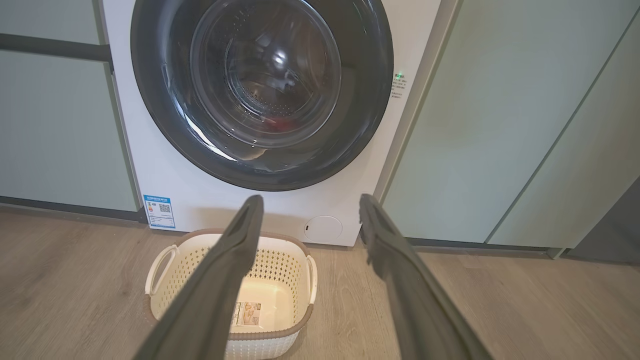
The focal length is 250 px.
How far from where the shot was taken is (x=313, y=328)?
567 mm

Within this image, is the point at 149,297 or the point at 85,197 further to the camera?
the point at 85,197

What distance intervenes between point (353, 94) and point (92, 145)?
62.1cm

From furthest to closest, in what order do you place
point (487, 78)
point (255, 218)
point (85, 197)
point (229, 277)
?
1. point (85, 197)
2. point (487, 78)
3. point (255, 218)
4. point (229, 277)

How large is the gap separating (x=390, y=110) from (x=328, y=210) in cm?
31.9

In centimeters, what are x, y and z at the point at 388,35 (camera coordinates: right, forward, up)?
(12.7, 44.1, 25.2)

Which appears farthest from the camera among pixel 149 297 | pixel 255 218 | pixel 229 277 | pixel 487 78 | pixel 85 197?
pixel 85 197

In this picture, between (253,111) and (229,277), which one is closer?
(229,277)

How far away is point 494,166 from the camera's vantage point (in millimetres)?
659

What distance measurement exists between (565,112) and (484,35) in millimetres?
331

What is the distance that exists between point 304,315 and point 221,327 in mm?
458

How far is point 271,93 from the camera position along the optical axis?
0.534 meters

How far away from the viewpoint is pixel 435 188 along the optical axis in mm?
685

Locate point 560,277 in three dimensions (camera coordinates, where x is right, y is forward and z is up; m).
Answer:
(0.907, 0.868, -0.390)

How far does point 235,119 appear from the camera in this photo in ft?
1.848

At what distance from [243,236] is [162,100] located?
53.1 cm

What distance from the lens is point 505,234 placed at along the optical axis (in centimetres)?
81.7

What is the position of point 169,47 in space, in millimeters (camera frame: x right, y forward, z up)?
(-281, 452, 239)

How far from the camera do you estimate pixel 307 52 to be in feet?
1.592

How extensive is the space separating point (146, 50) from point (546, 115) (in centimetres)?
90.1

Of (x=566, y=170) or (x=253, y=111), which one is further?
(x=566, y=170)

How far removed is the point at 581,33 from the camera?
19.27 inches

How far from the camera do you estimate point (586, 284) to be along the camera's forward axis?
85.5 centimetres
